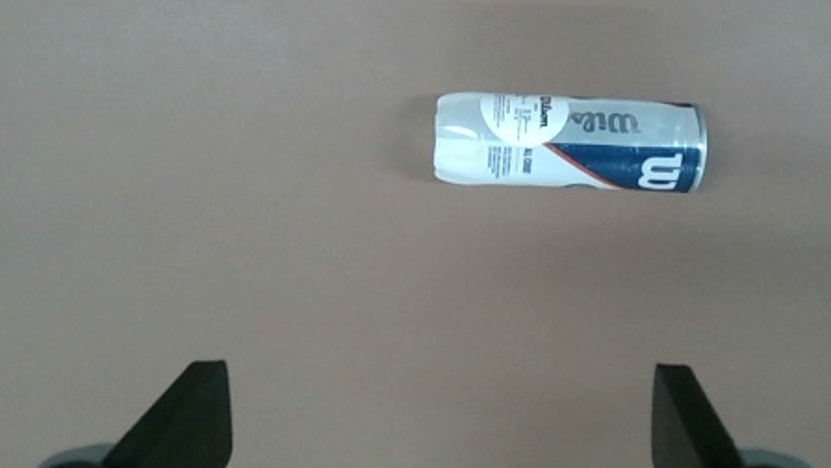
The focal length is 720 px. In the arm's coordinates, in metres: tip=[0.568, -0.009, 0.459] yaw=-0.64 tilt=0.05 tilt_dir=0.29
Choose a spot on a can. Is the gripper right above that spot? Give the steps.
Can: at (494, 136)
Spot straight below the gripper: (459, 181)
Error right in the image ≈ 0.028 m
Error up in the image ≈ 0.042 m
Image right, in the arm's axes = (cos(yaw), sin(yaw)) = (cos(-0.64), sin(-0.64)) = (0.802, -0.597)
Image up, in the arm's axes = (-sin(yaw), cos(yaw)) = (0.597, 0.802)
Move = error right × image right + error up × image up = 0.028 × (0.802, -0.597) + 0.042 × (0.597, 0.802) = (0.048, 0.017) m
Goal = tip + move = (0.568, -0.009) + (0.048, 0.017) = (0.616, 0.008) m
Length of the move = √(0.048² + 0.017²) = 0.051 m
Lined up (within 0.02 m)? 0.051 ≥ 0.02, so no
